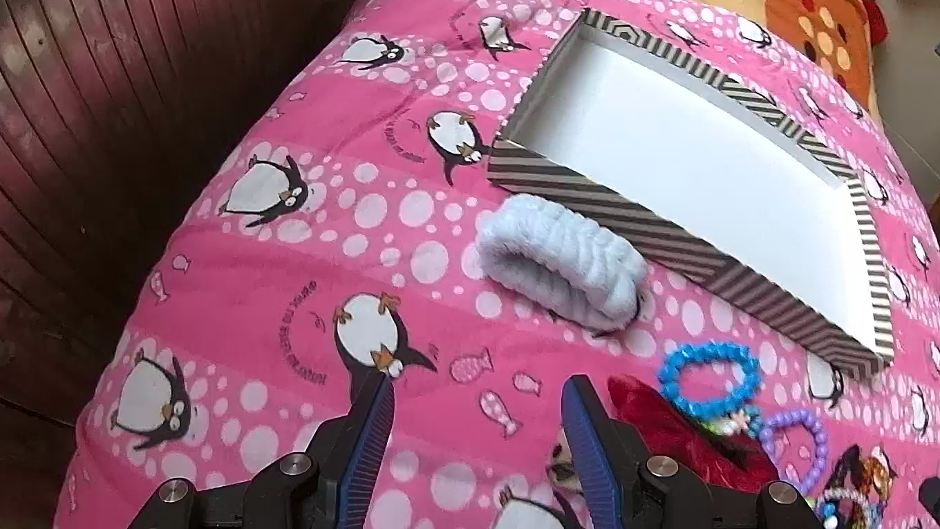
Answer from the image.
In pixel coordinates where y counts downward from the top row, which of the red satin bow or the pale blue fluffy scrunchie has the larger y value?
the red satin bow
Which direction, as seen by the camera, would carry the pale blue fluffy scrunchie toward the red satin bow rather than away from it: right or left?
right
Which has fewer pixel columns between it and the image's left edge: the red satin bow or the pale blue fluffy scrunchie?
the pale blue fluffy scrunchie
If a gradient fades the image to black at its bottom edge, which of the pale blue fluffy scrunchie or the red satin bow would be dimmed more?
the red satin bow
